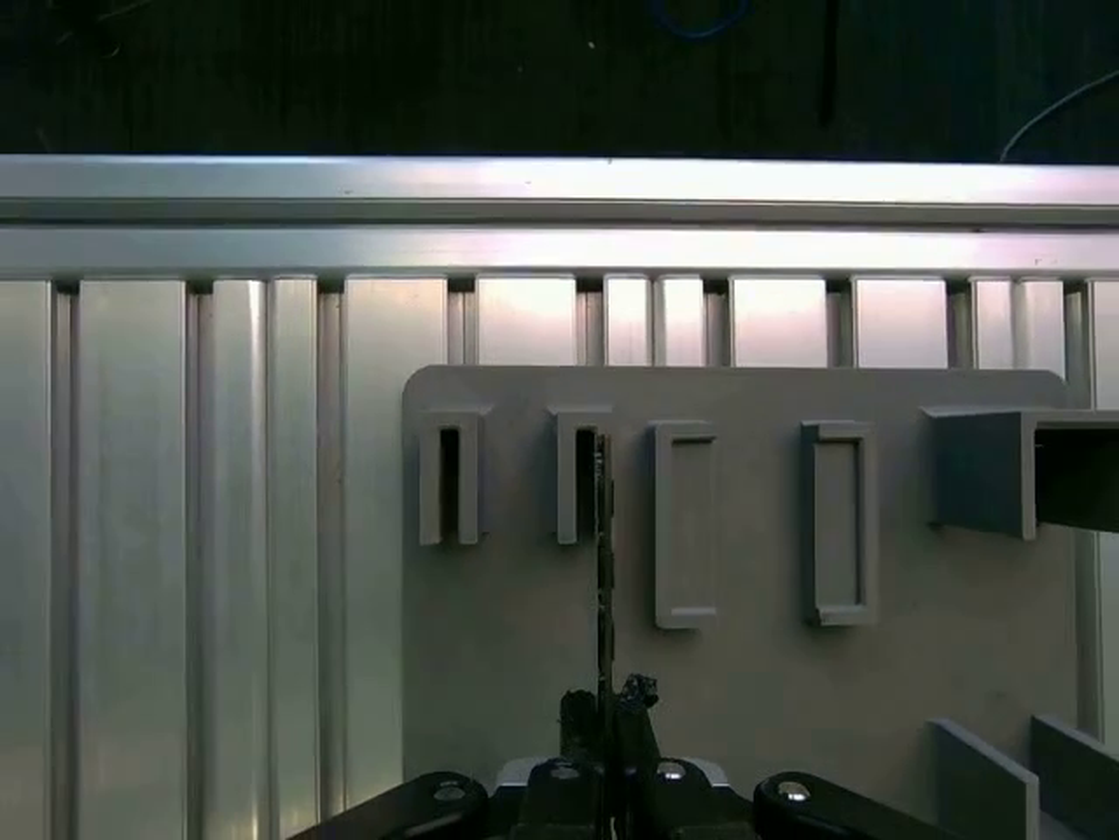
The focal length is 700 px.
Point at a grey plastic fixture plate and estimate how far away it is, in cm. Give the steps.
Position in the image: (731, 587)
Edges: (405, 590), (1073, 595)
Apparent size = sqrt((1073 - 405)^2 + (595 - 590)^2) = 668 px
Actual size ≈ 20.5 cm
Depth = focal length * actual size / apparent size = 700 * 20.5 / 668 = 21.5 cm
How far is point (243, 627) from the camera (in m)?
0.207
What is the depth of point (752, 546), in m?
0.207
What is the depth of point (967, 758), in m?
0.192
